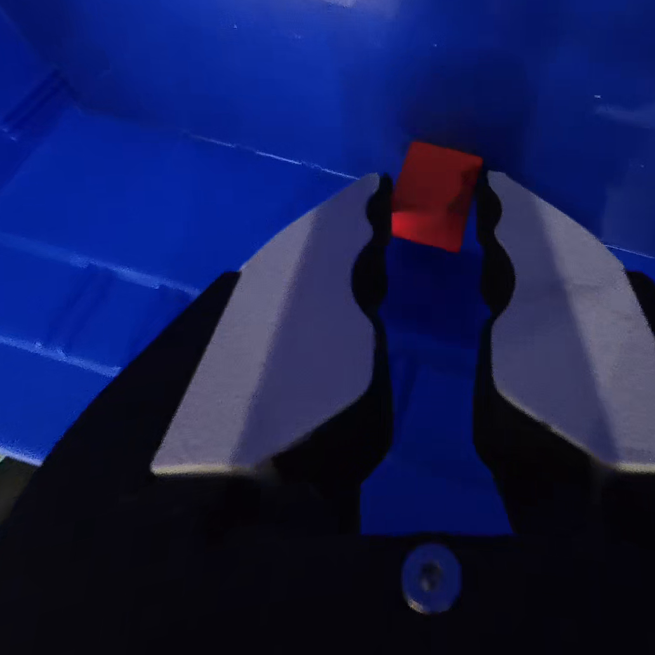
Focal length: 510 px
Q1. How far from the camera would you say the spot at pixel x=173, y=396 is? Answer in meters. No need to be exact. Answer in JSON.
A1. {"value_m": 0.08}

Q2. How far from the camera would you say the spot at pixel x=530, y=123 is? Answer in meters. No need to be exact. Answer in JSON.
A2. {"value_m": 0.11}

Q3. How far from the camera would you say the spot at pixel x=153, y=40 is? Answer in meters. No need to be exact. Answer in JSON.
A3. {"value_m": 0.14}

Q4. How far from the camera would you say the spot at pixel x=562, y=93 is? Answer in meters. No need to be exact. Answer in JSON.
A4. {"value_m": 0.10}

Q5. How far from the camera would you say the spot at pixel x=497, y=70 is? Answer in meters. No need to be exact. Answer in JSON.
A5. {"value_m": 0.10}

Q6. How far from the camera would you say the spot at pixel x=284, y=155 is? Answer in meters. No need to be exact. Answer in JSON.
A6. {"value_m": 0.17}

